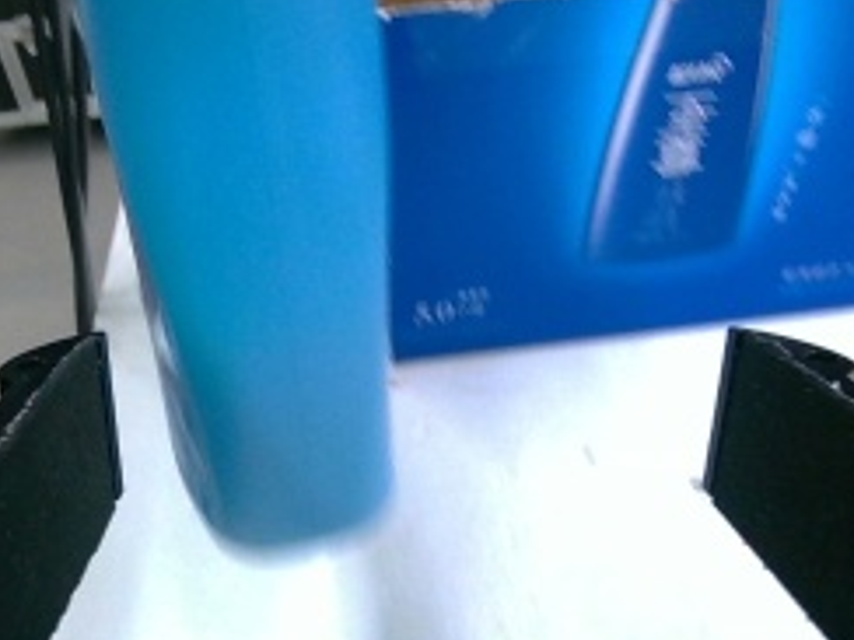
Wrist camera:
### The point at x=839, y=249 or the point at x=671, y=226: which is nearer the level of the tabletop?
the point at x=839, y=249

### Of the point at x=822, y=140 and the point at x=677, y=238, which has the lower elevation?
the point at x=677, y=238

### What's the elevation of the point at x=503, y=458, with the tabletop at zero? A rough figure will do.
around 0.00 metres

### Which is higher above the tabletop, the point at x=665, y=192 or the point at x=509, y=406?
the point at x=665, y=192

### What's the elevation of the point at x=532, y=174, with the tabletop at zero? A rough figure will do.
around 0.09 metres

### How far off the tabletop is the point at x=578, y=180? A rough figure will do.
around 0.09 metres

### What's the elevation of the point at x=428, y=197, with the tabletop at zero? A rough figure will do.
around 0.09 metres

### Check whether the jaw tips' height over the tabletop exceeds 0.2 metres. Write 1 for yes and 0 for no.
0

